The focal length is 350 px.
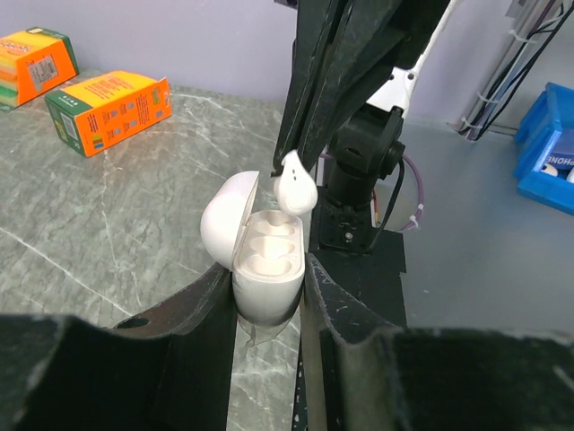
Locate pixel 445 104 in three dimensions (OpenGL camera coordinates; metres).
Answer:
(0.317, 0.225, -0.694)

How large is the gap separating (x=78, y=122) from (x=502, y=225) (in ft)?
2.025

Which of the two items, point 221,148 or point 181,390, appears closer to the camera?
point 181,390

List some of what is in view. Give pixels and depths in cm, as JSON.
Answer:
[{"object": "case", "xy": [265, 260], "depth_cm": 11.6}]

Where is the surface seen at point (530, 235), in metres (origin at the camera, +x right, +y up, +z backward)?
(0.362, -0.027, -0.514)

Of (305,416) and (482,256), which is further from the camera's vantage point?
(482,256)

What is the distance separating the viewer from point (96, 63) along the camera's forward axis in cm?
71.1

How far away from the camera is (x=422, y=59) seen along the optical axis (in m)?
0.378

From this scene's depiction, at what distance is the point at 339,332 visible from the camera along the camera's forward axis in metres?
0.070

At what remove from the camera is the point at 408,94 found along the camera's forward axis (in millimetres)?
388

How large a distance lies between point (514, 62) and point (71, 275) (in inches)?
28.70

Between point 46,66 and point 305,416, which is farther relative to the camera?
point 46,66

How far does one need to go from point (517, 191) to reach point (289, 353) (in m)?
0.476

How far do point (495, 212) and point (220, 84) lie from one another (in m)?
0.556

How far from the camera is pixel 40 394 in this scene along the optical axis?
0.030 m

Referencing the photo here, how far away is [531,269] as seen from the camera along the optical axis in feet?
1.537

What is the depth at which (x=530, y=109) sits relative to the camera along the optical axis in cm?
66.8

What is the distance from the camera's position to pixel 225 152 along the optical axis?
555mm
